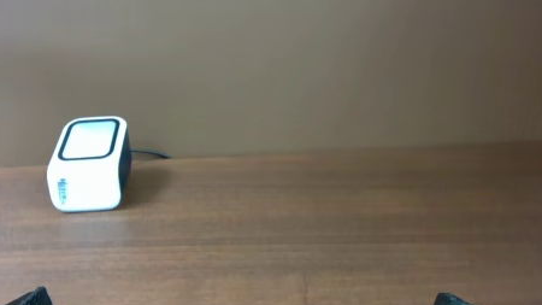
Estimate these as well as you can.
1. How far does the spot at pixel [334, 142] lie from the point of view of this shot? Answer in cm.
It's roughly 65.6 centimeters from the lens.
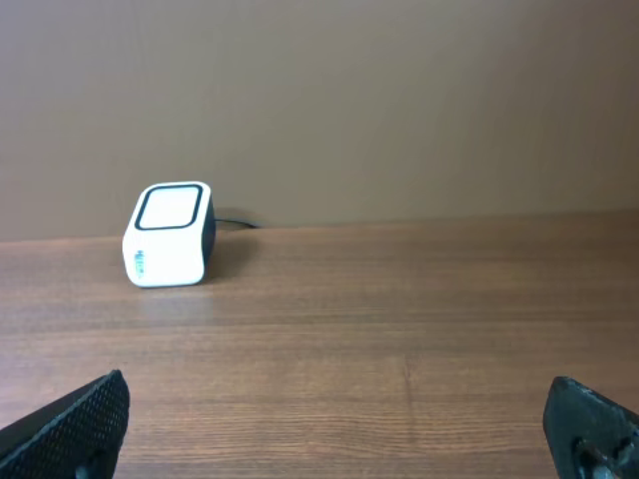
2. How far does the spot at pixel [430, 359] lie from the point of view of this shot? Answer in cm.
It's roughly 37.1 centimeters from the lens.
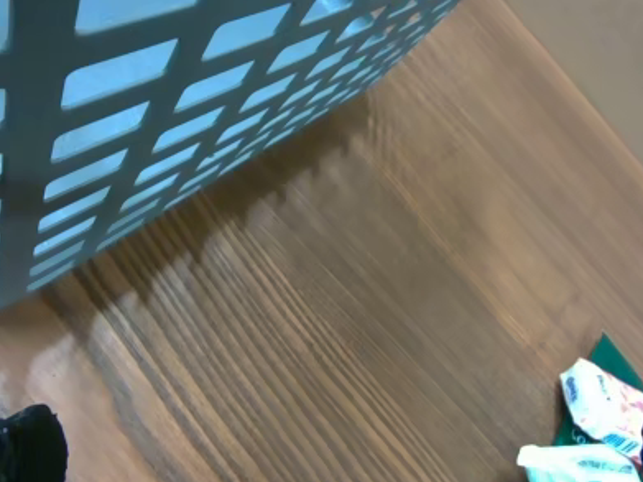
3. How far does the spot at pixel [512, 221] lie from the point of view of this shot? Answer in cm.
It's roughly 46.2 centimeters from the lens.
